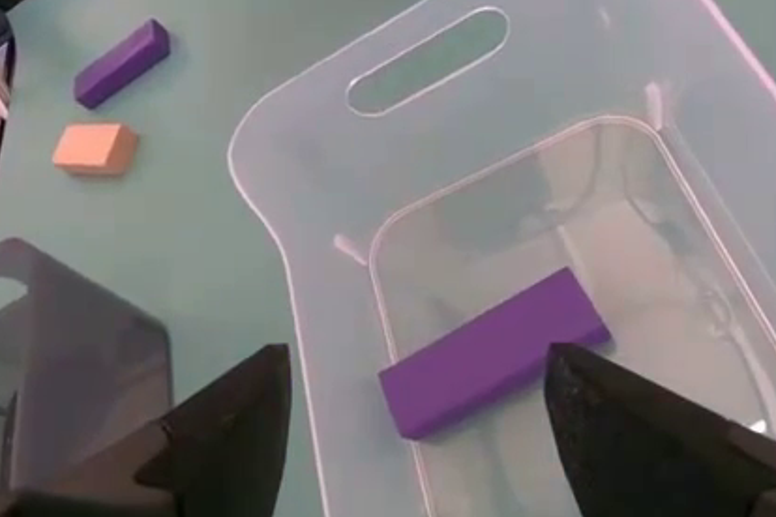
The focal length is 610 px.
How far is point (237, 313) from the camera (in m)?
0.280
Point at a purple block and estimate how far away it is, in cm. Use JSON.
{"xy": [486, 360], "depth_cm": 19.6}
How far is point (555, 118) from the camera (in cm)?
22.4
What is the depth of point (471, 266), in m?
0.229
